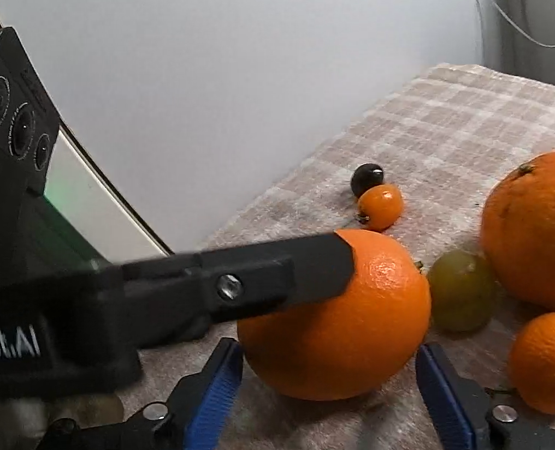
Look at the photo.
<question>Now find how far the green fruit at pixel (x=461, y=289) is from the spot at (x=212, y=185). Answer in inches.</question>
<answer>8.5 inches.</answer>
<question>What depth does the camera see the spot at (x=212, y=185) at (inches)?</question>
<answer>11.0 inches.</answer>
<question>I want the one farther from the camera, the green fruit at pixel (x=461, y=289) or the spot at (x=420, y=202).</question>
<answer>The spot at (x=420, y=202).</answer>
<question>Which is more close to camera, the spot at (x=219, y=213) or the spot at (x=538, y=318)?</question>
<answer>The spot at (x=538, y=318).</answer>
